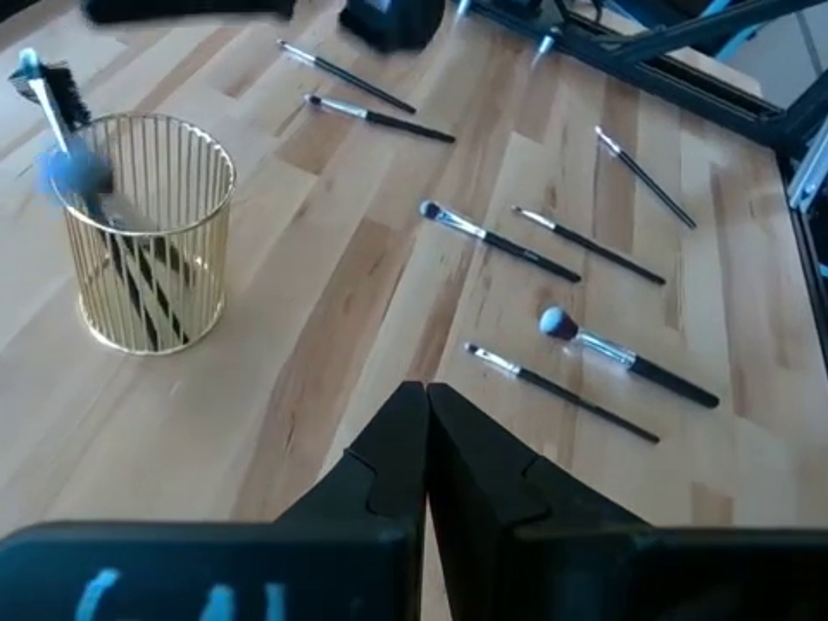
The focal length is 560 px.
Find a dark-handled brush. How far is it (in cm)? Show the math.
Position in the image: (559, 326)
Edges: (542, 315), (718, 403)
Size in the image = sqrt((718 - 542)**2 + (403 - 315)**2) = 197 px
Physical size ~ 14.7 cm
Depth = focal length * physical size / size in the image = 560 * 14.7 / 197 = 41.8 cm
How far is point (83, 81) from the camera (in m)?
0.42
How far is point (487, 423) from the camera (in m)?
0.09
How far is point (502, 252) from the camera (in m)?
0.44
